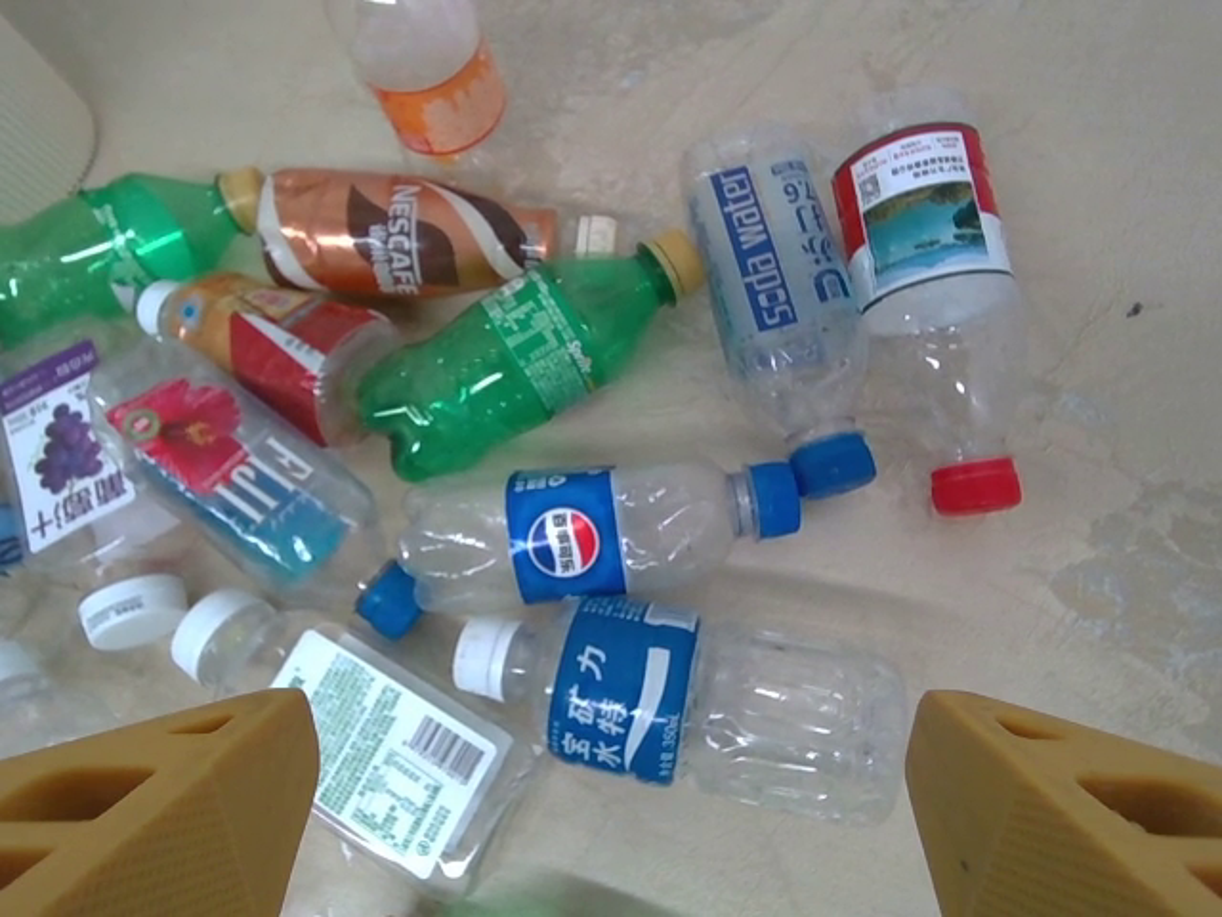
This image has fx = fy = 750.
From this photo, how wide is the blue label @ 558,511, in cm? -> 4.0 centimeters
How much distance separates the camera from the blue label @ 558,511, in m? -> 0.284 meters
